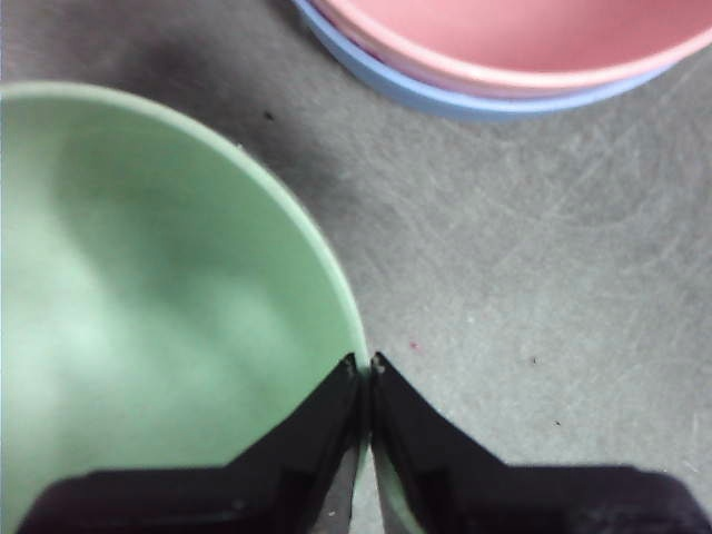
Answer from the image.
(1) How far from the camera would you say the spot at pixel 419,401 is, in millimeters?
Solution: 103 mm
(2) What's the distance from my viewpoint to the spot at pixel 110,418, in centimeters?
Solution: 16.4 cm
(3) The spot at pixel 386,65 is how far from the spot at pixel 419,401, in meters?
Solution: 0.087 m
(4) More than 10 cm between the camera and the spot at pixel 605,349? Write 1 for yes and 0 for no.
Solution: 1
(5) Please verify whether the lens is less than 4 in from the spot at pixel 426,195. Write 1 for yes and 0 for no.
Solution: 0
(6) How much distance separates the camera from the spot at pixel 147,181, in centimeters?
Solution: 14.5 cm
